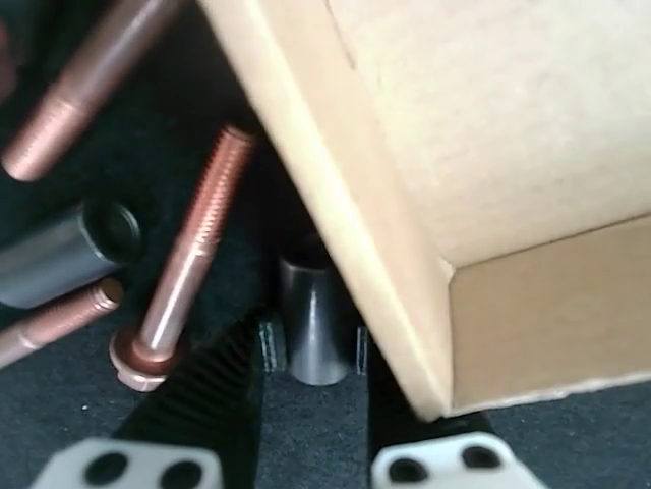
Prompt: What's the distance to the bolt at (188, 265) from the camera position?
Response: 11.3 cm

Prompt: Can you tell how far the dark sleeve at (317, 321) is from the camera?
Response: 11.3 cm

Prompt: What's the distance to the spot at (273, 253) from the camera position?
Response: 12.3 cm

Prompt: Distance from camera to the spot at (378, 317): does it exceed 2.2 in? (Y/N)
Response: Y

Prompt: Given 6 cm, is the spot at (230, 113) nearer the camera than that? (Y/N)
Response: N

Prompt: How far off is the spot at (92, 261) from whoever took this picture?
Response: 11.3 cm

